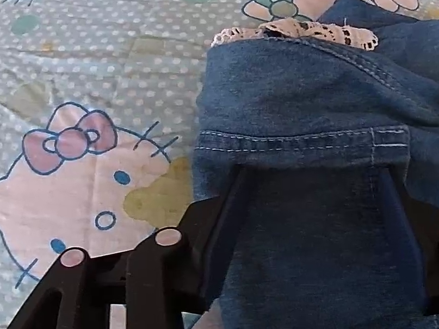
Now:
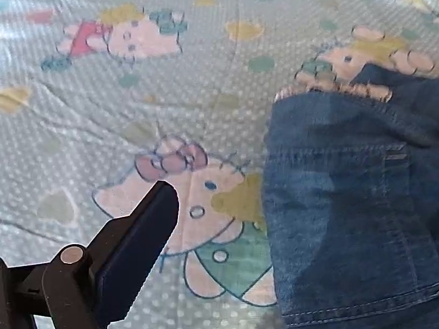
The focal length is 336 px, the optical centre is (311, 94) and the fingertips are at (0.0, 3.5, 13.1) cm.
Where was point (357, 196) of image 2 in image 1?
[336, 198]
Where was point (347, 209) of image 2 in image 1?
[324, 220]
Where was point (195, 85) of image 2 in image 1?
[105, 25]
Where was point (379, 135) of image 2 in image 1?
[368, 111]
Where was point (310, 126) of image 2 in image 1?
[267, 91]
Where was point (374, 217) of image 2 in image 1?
[363, 229]
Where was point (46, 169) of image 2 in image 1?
out of view
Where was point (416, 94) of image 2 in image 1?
[407, 41]
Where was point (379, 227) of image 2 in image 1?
[374, 245]
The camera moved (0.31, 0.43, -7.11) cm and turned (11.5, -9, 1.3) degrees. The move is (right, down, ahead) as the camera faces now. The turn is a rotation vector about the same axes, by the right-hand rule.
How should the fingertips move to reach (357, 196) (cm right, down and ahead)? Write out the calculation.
Same point in image 1: (336, 198)
Lens distortion: small
Corrected for the turn = (336, 198) rotated by (-11.5, 9, -1.3) degrees = (399, 281)
Disparity in y = 281 - 196 = 85 px
Pixels from centre = 281 - 94 = 187 px
Depth = (focal length * move down - pixels from centre * move ahead) / disparity = (336 * 0.43 - 187 * (-7.11)) / 85 = (144.48 - (-1329.57)) / 85 = 1474.05 / 85 = 17.3 cm
Right of the camera ~ 2.5 cm
Down from the camera ~ 5.5 cm
From the fingertips = (right, down, depth) - fingertips = (2.5, 5.5, 17.3) - (0.0, 3.5, 13.1) = (2.5, 2.0, 4.2) cm
Between the fingers? no
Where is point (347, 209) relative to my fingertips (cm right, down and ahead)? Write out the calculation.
Same point in image 1: (324, 220)
Lens distortion: small
Corrected for the turn = (324, 220) rotated by (-11.5, 9, -1.3) degrees = (386, 307)
Disparity in y = 307 - 209 = 98 px
Pixels from centre = 307 - 94 = 213 px
Depth = (focal length * move down - pixels from centre * move ahead) / disparity = (336 * 0.43 - 213 * (-7.11)) / 98 = (144.48 - (-1514.43)) / 98 = 1658.91 / 98 = 16.9 cm
Right of the camera ~ 1.9 cm
Down from the camera ~ 6.0 cm
From the fingertips = (right, down, depth) - fingertips = (1.9, 6.0, 16.9) - (0.0, 3.5, 13.1) = (1.9, 2.5, 3.8) cm
Between the fingers? no
